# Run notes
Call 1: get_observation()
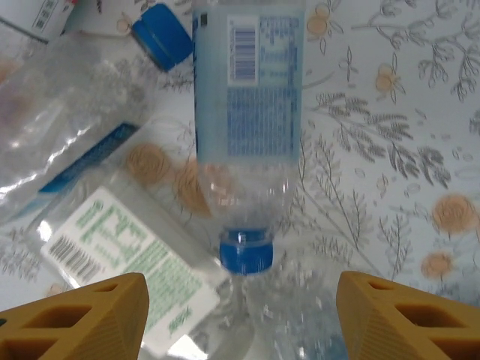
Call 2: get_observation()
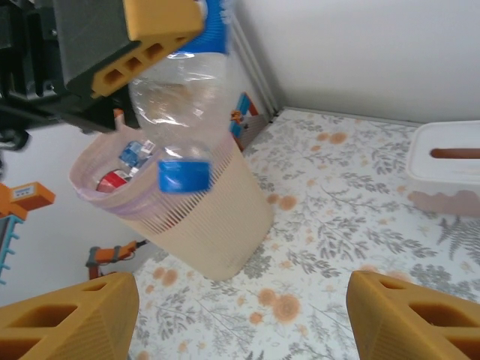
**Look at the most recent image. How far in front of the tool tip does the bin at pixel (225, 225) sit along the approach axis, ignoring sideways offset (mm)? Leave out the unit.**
317

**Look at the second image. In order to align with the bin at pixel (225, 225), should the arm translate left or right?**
left

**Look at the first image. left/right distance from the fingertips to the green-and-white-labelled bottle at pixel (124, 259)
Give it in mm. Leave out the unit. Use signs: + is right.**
-65

